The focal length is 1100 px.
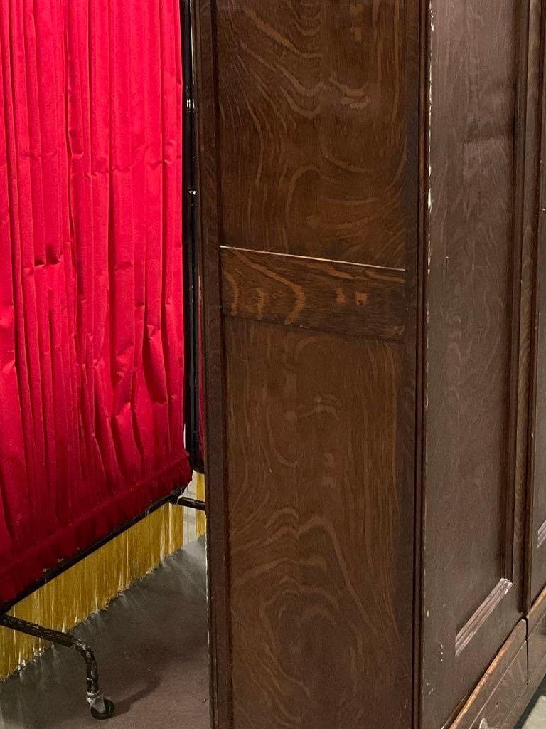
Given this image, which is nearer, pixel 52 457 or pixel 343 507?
pixel 343 507

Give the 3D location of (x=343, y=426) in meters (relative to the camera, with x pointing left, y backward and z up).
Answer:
(-0.11, -1.75, -0.10)

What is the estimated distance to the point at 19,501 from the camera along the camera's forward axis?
249 cm

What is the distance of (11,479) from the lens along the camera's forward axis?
8.04 feet

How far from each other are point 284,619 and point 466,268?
664mm

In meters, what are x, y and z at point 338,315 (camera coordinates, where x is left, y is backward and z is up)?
(-0.10, -1.69, 0.08)

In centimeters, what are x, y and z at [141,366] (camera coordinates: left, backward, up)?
(33, -281, 0)

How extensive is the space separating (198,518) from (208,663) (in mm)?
835

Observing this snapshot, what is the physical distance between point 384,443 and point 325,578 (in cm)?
27

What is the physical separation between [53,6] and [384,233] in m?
1.07

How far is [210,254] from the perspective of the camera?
70.0 inches

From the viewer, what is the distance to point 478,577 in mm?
2023

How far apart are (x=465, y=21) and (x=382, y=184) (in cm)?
28

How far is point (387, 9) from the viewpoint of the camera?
150 centimetres

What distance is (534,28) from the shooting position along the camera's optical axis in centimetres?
183

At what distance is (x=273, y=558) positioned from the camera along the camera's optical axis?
190 cm

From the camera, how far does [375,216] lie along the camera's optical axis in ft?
5.29

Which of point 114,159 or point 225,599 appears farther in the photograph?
point 114,159

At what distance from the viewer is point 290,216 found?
1.69 meters

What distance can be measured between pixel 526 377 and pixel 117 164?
1.08 m
